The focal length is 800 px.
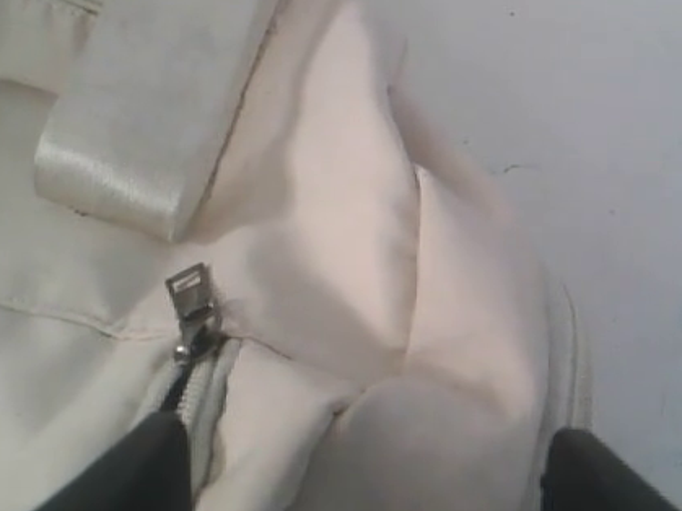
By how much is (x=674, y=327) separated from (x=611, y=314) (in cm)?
2.4

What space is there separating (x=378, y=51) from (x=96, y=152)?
0.274 ft

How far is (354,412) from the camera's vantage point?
16.9 centimetres

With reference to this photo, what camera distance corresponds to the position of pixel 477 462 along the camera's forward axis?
0.166 meters

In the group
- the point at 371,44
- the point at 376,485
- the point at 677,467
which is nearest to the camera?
the point at 376,485

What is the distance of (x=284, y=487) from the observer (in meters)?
0.157

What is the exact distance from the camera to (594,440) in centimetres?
10.9

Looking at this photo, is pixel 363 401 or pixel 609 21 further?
pixel 609 21

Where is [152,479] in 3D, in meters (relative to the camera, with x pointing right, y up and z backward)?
(-0.023, -0.027, -0.099)

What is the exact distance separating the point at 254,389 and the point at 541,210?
0.180m

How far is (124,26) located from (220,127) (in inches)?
1.62

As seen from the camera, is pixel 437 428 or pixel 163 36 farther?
pixel 163 36

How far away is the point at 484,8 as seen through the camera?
1.083ft

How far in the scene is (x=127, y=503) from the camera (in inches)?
3.62

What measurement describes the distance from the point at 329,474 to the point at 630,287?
0.184 meters

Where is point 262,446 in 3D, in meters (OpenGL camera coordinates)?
(-0.016, -0.038, -0.160)

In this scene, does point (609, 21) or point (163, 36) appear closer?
point (163, 36)

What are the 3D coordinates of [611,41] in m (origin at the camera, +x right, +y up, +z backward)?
(0.110, 0.087, -0.325)

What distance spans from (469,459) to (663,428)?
0.163 m

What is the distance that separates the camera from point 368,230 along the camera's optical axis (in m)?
0.199

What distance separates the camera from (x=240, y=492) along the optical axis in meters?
0.156

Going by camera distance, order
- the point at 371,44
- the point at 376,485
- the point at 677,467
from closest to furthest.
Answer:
1. the point at 376,485
2. the point at 371,44
3. the point at 677,467

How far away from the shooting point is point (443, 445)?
0.166 m
